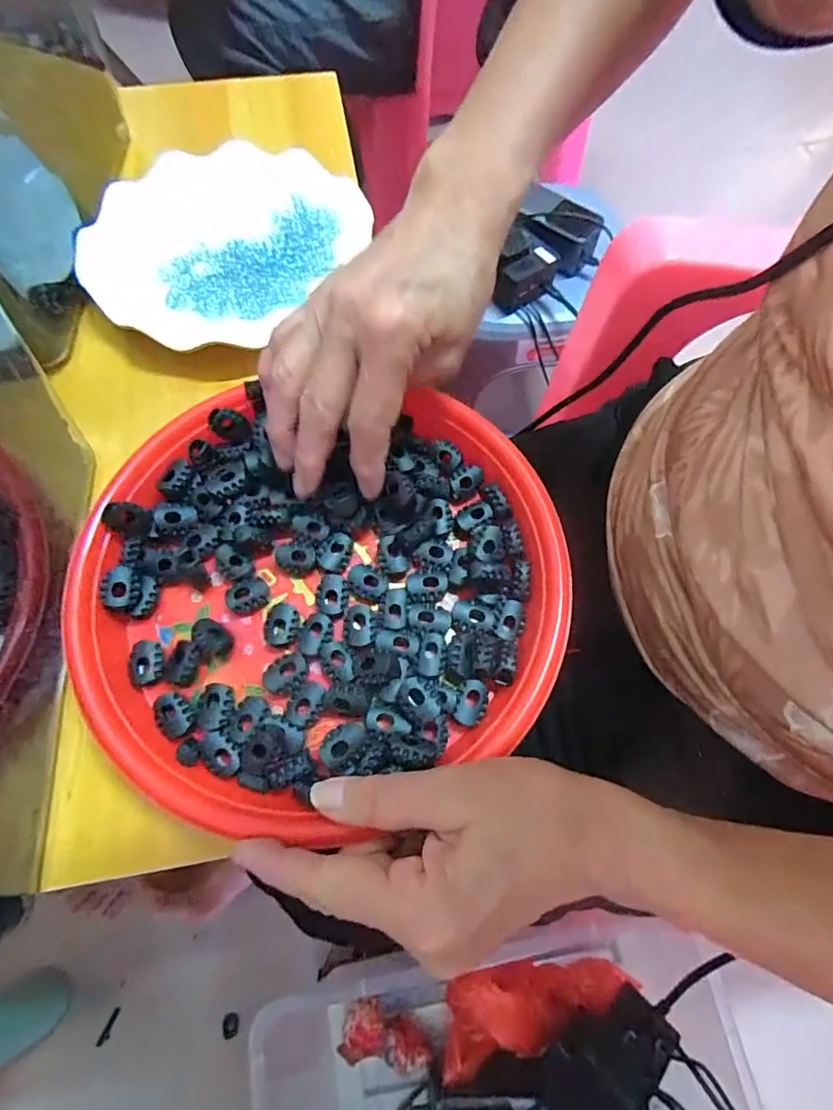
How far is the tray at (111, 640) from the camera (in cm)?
27.7
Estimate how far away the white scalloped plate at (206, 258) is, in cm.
38.5
